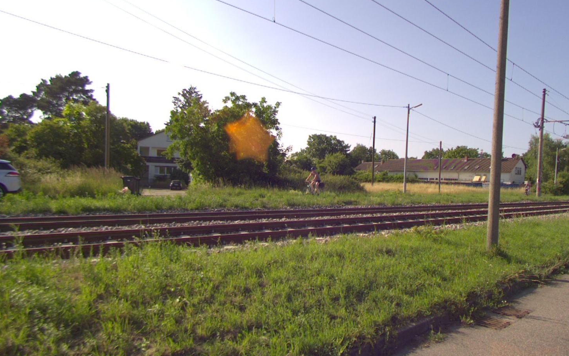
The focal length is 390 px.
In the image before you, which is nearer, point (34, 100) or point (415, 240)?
point (415, 240)

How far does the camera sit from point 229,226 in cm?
811

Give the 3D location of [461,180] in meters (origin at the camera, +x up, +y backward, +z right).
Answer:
(-0.57, -78.25, 36.60)

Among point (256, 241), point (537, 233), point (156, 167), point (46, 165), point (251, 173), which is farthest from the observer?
point (156, 167)

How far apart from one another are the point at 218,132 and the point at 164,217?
2368 centimetres

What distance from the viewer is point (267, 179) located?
1390 inches

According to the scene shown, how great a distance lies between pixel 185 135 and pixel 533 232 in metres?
27.7

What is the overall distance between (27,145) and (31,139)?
2.24 feet

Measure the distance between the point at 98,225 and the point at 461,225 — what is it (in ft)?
28.5

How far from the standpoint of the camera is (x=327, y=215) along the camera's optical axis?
483 inches

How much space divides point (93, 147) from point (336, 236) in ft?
98.9

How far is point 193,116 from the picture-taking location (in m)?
33.5

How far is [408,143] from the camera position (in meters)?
34.2

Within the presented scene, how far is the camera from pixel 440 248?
698cm

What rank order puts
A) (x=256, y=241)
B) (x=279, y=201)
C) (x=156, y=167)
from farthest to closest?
(x=156, y=167) → (x=279, y=201) → (x=256, y=241)

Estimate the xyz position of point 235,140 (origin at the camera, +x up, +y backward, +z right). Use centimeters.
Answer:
(306, -3319, -412)

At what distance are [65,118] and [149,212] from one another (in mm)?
25148

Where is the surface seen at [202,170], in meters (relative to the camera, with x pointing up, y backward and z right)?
(0.61, -33.74, -7.01)

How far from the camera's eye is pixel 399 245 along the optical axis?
649 centimetres

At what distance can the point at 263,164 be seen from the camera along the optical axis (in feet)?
117

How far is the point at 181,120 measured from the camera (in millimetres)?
32316

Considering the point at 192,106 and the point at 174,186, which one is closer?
the point at 192,106

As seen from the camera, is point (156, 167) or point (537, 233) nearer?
point (537, 233)
